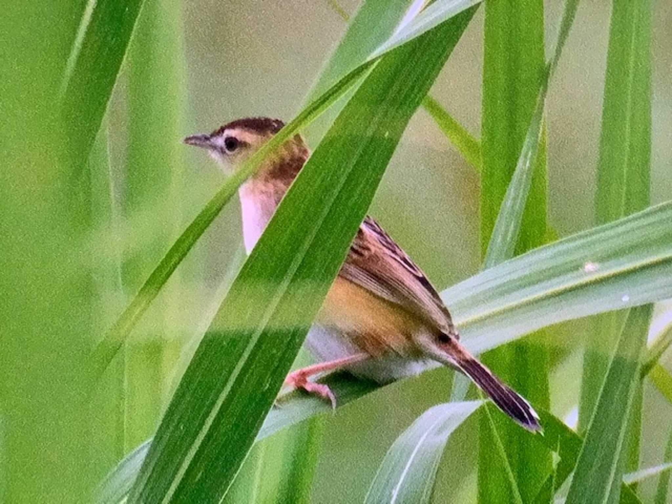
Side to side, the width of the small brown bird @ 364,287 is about 1.6 inches.
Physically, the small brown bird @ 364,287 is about 3.9 inches in length.
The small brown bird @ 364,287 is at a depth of 10.4 inches.
